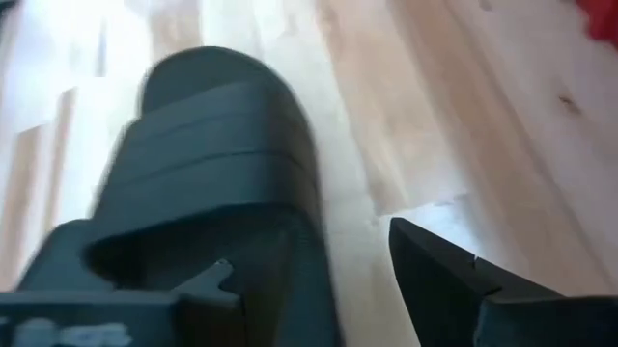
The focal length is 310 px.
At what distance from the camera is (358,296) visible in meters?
0.15

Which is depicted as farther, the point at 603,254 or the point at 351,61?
the point at 351,61

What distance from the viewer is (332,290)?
146 mm

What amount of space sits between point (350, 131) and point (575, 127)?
10.8 centimetres

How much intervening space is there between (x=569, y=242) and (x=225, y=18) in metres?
0.26

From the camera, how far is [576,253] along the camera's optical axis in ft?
0.43

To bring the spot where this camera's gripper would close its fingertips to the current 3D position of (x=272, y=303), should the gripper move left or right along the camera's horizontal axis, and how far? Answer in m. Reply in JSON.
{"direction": "left", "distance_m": 0.020}

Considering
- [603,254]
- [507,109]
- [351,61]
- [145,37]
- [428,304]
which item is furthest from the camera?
[145,37]

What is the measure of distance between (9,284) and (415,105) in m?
0.29

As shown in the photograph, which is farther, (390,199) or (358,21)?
(358,21)

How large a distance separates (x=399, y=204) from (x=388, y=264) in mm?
30

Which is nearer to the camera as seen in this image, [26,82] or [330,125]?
[330,125]

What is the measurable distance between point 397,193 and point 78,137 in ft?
0.80

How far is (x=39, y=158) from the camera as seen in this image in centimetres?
24.6

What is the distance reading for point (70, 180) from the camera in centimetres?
22.8

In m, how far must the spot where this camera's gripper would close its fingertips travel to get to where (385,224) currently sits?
0.06

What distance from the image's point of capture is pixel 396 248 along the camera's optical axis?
0.10 m

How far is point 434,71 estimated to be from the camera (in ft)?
0.58

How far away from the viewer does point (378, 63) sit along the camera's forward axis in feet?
0.62

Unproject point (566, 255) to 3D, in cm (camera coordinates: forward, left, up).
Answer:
(13.2, -10.9, -3.5)

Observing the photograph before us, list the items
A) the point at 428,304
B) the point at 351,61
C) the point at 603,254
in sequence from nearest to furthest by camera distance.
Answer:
the point at 428,304, the point at 603,254, the point at 351,61

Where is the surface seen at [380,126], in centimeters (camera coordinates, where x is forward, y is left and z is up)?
(17.6, -4.0, 2.7)

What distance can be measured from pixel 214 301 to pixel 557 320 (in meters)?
0.05

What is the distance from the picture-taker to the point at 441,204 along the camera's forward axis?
6.01 inches

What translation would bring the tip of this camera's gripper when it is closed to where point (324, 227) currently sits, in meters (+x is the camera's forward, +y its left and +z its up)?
(0.056, 0.003, -0.010)

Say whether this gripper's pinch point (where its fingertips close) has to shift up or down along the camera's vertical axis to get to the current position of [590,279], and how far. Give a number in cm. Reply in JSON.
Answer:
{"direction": "down", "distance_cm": 2.4}

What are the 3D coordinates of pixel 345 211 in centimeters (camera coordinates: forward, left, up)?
(16.5, -1.8, -1.9)
